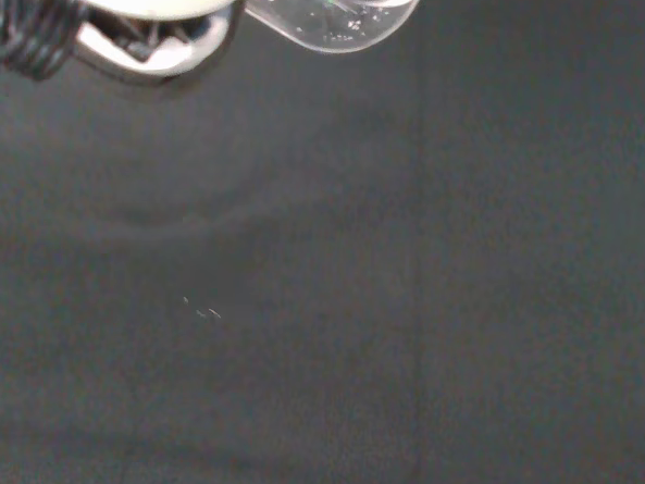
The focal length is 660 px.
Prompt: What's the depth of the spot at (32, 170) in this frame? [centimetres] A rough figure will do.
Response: 32cm

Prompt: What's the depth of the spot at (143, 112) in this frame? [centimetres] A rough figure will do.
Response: 35cm

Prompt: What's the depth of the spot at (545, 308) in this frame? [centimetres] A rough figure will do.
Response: 35cm

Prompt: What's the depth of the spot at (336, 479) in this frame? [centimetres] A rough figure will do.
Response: 28cm

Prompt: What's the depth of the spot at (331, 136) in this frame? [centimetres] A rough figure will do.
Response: 37cm

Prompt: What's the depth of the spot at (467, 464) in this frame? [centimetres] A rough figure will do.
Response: 29cm

